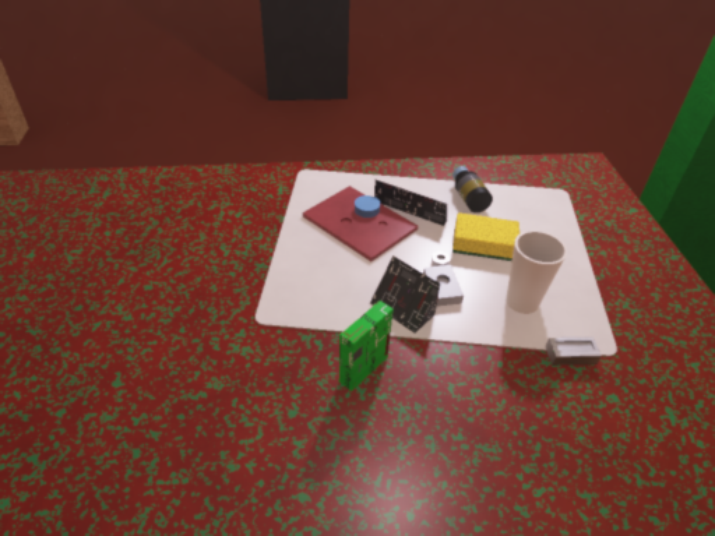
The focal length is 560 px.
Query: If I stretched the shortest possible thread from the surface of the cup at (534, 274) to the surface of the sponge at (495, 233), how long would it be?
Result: About 6.1 cm.
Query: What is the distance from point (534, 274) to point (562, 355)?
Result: About 11.3 cm.
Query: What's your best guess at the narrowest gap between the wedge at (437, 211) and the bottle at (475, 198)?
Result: About 4.5 cm.
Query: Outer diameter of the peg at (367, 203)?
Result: About 4.4 cm.
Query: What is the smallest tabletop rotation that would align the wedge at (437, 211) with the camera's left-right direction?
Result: About 29 deg.
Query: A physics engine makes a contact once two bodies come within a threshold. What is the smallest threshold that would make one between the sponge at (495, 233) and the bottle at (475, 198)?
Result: About 4.2 cm.
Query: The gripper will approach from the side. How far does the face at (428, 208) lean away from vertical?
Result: About 0 deg.
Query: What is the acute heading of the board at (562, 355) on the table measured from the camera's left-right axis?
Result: About 3 deg.
